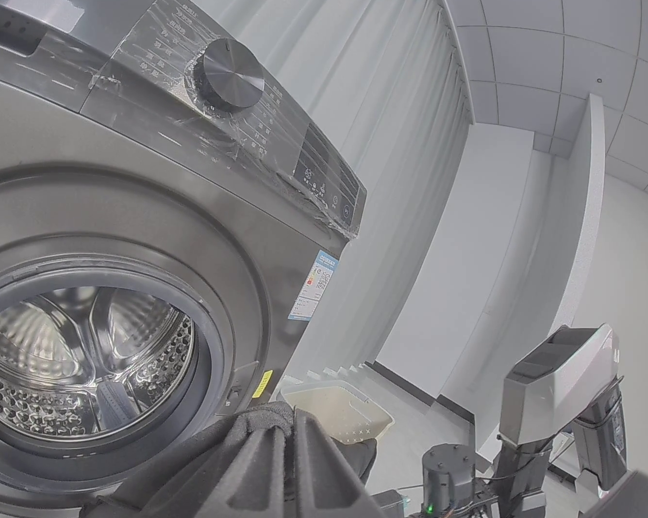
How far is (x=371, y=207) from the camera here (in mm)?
1400

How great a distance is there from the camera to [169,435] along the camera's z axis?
0.266m

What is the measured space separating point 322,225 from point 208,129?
0.646ft

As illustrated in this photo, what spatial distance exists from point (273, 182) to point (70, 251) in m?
0.190

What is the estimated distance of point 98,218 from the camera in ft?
0.454

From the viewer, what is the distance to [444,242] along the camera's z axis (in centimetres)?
238.4

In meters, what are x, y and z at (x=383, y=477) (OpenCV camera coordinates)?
(0.300, 0.944, 0.870)

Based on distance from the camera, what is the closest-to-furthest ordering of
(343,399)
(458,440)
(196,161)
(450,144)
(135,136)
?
(135,136)
(196,161)
(343,399)
(458,440)
(450,144)

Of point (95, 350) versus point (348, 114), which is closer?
point (95, 350)

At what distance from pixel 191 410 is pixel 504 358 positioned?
2.534 meters

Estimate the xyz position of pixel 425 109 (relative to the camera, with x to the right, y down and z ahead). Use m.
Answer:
(0.717, -1.021, 1.573)

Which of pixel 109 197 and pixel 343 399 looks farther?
pixel 343 399

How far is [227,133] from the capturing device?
0.599 ft

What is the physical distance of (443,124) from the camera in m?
1.889

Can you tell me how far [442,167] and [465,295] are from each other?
1.152m

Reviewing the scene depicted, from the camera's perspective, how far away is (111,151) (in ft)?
0.411

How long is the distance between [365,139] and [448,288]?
1.675 meters

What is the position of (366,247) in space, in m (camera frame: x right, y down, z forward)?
(0.251, -0.071, 1.492)

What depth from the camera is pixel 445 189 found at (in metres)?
2.379

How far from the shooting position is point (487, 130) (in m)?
2.498

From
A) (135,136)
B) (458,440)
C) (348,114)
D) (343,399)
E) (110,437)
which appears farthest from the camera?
(458,440)

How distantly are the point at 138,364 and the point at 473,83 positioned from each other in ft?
10.920
